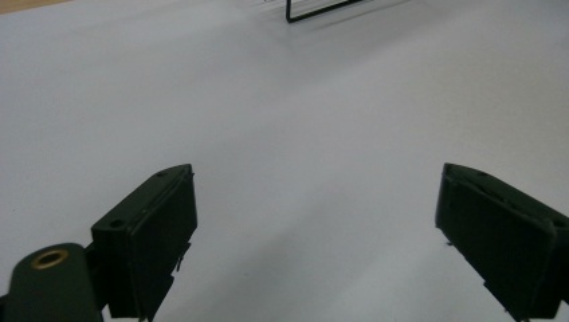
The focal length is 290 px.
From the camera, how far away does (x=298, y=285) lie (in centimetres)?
13.7

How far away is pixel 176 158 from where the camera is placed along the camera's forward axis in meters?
0.18

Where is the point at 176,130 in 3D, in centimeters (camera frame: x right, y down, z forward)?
(-7.1, -2.0, 19.3)

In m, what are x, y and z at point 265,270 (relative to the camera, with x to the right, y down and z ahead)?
(-0.009, 0.053, 0.140)

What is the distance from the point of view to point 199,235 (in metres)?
0.15

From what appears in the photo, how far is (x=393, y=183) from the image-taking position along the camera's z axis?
17.5 centimetres

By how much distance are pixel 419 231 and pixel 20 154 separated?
23.8cm

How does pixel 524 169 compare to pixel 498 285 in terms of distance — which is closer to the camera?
pixel 498 285

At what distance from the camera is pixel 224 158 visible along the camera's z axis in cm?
18.1

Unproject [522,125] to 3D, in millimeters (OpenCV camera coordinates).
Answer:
(178, -26, 214)

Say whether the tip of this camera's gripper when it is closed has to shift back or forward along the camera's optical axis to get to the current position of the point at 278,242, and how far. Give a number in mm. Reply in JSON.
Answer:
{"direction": "forward", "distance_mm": 37}

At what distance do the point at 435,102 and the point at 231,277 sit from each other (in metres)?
0.20

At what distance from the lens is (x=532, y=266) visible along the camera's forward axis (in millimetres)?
63

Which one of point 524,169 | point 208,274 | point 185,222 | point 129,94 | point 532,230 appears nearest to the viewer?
point 532,230

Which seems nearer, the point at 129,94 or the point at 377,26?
the point at 129,94

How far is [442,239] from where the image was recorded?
154mm

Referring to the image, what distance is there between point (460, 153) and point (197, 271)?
17.8 cm

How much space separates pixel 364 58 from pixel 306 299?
20.9 centimetres

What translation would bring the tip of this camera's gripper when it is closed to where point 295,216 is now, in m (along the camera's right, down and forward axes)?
(-0.004, 0.024, 0.046)

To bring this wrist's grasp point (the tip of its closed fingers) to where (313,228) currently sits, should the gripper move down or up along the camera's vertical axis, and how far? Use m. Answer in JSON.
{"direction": "down", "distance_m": 0.030}

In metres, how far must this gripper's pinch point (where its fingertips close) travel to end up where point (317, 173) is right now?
0.07

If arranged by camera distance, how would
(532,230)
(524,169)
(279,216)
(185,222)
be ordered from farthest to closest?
1. (524,169)
2. (279,216)
3. (185,222)
4. (532,230)

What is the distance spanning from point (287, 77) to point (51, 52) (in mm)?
198

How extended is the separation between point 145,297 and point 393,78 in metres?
0.24

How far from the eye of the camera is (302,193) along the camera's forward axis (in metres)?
0.17

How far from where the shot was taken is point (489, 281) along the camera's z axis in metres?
0.07

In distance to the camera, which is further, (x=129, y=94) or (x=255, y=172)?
(x=129, y=94)
